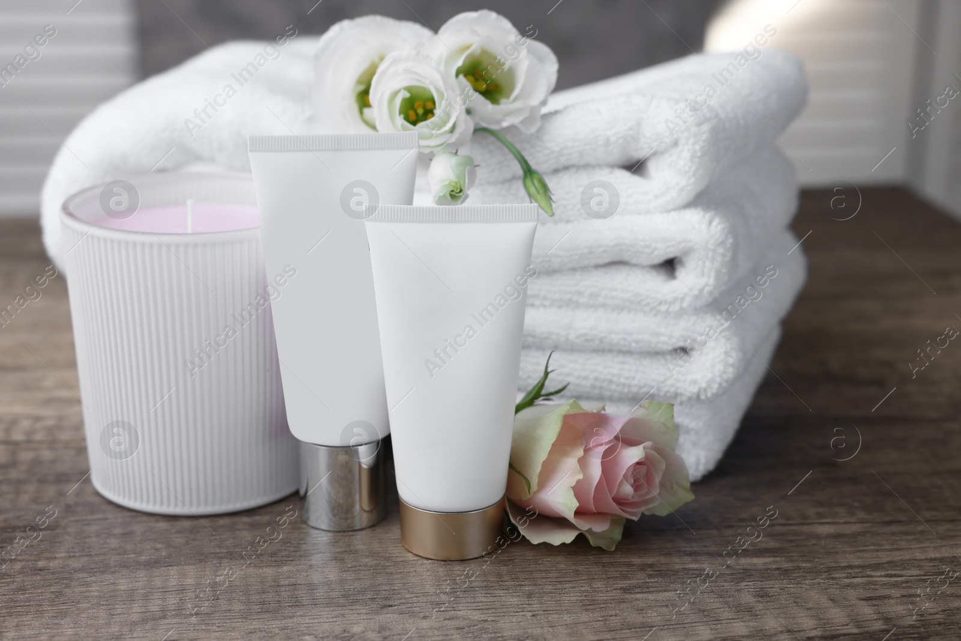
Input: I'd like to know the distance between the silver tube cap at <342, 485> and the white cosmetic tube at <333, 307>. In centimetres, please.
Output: 6.5 cm.
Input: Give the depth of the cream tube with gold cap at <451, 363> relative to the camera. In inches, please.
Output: 16.7 in.
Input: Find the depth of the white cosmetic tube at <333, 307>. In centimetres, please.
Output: 44.4 cm.
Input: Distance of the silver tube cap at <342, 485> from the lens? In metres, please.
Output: 0.465 m.
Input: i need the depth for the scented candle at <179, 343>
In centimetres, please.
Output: 45.8 cm.
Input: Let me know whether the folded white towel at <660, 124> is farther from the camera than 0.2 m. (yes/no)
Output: Yes.
